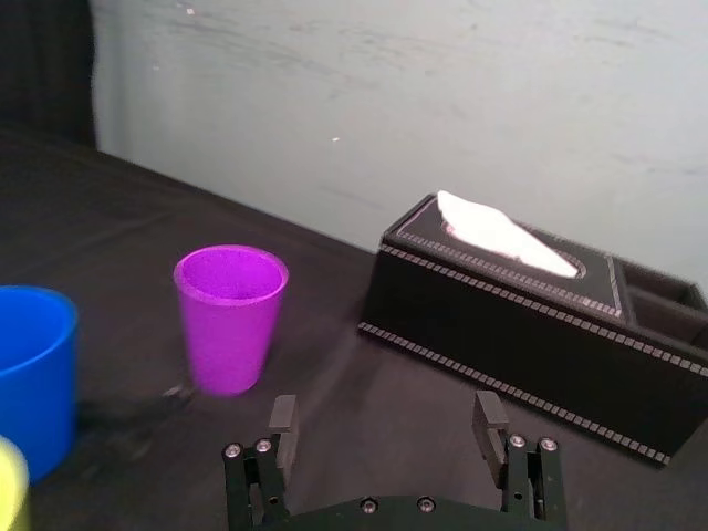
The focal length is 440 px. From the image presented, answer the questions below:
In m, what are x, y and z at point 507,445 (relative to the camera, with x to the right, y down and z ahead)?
(0.052, 0.060, 0.151)

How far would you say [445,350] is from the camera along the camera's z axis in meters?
0.334

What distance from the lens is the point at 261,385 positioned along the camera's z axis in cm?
29.7

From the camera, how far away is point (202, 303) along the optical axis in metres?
0.236

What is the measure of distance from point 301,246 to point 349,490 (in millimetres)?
286

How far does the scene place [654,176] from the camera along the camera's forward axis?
57.6 centimetres

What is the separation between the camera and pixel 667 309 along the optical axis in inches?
12.34

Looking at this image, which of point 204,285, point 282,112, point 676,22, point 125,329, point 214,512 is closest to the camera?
point 214,512

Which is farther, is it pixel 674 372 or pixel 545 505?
pixel 674 372

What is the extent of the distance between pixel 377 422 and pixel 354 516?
18.0 cm

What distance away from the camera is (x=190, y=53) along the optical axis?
0.789 metres

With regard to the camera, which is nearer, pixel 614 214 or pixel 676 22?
pixel 676 22

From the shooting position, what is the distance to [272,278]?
0.929 feet

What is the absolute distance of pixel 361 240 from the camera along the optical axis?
0.798 meters

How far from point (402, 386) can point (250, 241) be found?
0.774 feet

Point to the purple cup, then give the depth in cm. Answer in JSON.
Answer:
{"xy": [231, 314], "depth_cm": 23.8}

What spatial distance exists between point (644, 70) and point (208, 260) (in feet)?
1.883

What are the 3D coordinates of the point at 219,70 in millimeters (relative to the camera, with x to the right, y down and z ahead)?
(-250, -364, 779)
